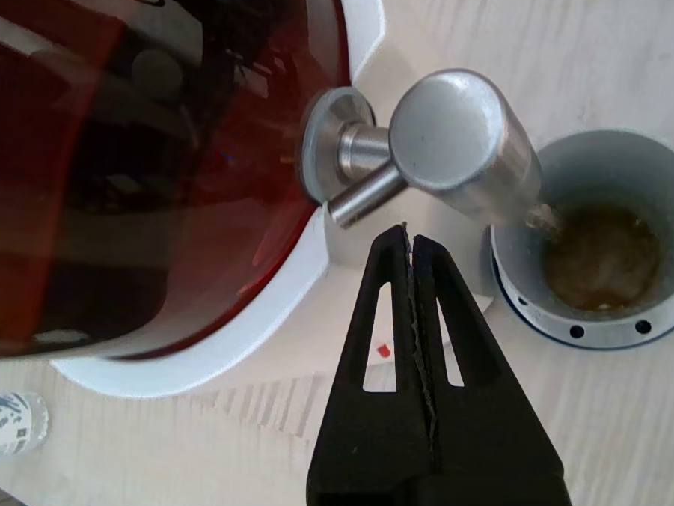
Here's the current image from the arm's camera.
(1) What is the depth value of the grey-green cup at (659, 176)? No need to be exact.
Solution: 20 centimetres
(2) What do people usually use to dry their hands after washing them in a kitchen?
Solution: A towel
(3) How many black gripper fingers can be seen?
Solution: Two
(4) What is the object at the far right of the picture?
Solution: A grey cup
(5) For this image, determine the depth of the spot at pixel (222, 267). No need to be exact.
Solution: 14 centimetres
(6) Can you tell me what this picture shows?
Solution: A black two-fingered gripper is in front of a metal tap on a large container of dark reddish liquid, with a grey cup holding some brownish liquid by the tap's spout.
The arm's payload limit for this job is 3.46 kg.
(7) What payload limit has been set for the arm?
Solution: 3.46 kg
